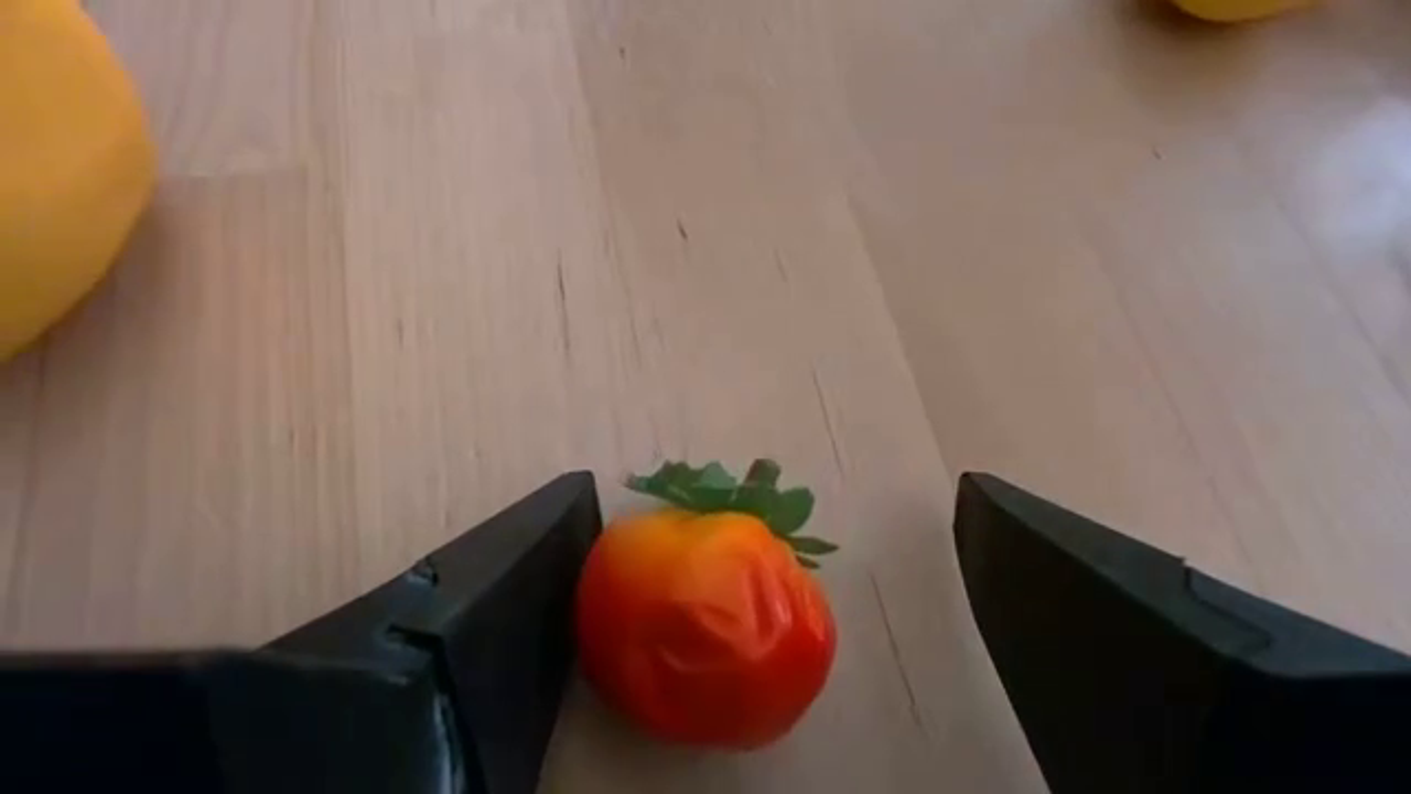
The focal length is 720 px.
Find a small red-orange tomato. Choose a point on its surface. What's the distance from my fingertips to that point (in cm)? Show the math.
Where the fingertips would meet: at (774, 518), depth ≈ 10.9 cm
Small red-orange tomato: at (706, 625), depth ≈ 8.1 cm
Ahead = object depth − fingertip depth = 8.1 − 10.9 = -2.8 cm
Right of the fingertips ≈ -1.0 cm
Down from the fingertips ≈ 0.7 cm
Straight-line distance = √(ahead² + right² + down²) = √((-2.8)² + (-1.0)² + 0.7²) = 3.1 cm
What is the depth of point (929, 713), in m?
0.107
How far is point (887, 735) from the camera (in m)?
0.105
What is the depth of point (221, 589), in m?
0.103
